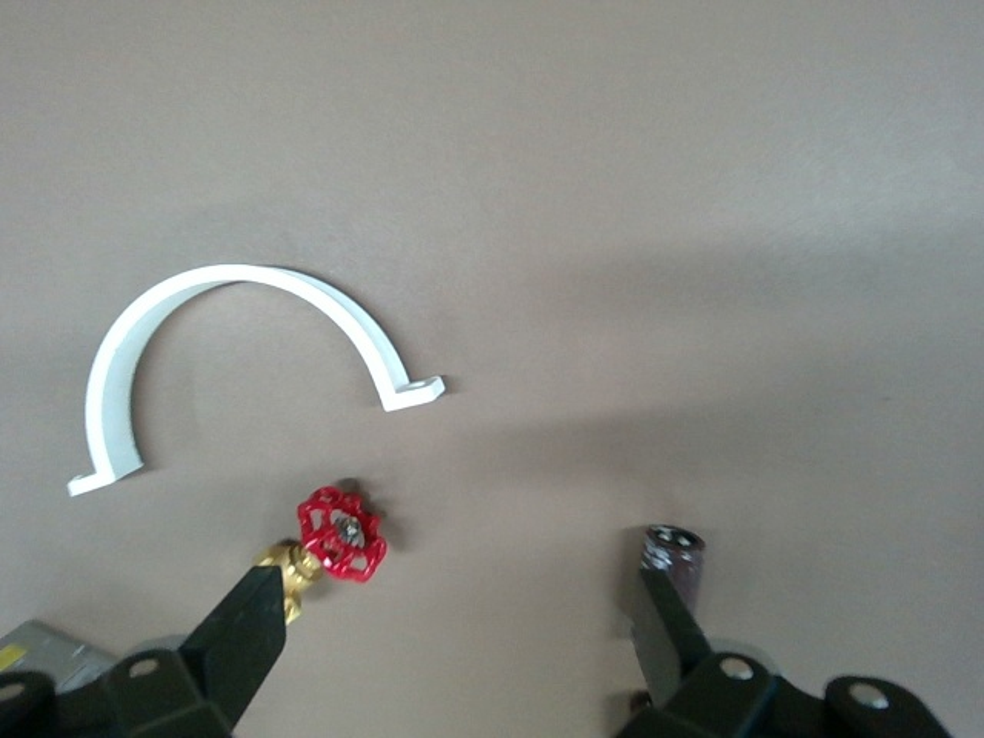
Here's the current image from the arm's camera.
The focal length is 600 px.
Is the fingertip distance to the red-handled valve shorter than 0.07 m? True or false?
False
